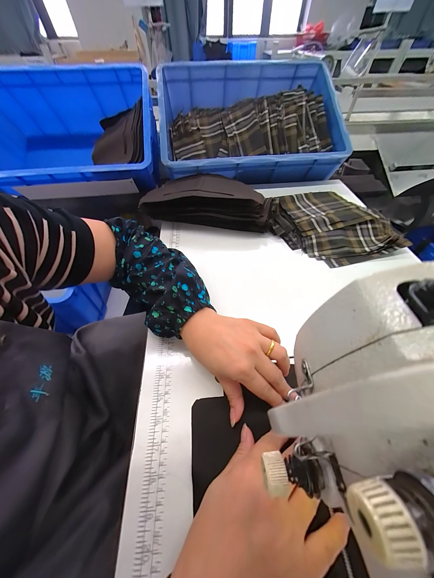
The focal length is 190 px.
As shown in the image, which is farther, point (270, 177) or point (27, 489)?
point (270, 177)

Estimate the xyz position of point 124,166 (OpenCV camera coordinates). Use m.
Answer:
(-0.228, -0.303, 0.481)

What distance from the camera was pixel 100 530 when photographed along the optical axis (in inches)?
10.78

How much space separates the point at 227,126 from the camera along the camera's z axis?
579 mm

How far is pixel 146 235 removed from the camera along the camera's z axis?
1.117 feet

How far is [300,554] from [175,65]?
2.866 ft

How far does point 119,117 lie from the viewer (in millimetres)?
608

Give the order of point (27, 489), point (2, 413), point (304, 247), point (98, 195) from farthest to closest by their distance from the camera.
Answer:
point (98, 195) → point (304, 247) → point (27, 489) → point (2, 413)

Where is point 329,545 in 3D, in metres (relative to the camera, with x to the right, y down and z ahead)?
(0.085, 0.195, 0.147)

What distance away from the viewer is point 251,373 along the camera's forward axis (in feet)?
0.71

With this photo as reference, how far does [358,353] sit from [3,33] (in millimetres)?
743

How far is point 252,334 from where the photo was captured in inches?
9.46

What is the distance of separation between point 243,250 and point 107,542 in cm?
51.4

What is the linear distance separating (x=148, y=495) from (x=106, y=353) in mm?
294

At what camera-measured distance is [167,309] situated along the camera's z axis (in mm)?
255

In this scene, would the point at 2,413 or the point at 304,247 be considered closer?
the point at 2,413

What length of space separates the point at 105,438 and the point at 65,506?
0.280 ft

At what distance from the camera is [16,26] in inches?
14.08

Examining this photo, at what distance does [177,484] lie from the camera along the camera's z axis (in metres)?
0.20

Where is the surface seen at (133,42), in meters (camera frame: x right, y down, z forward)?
(-0.418, -1.232, 0.969)

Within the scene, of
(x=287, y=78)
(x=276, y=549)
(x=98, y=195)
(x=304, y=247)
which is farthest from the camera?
(x=287, y=78)

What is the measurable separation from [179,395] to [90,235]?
0.26 m

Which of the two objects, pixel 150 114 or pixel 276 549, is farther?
pixel 150 114
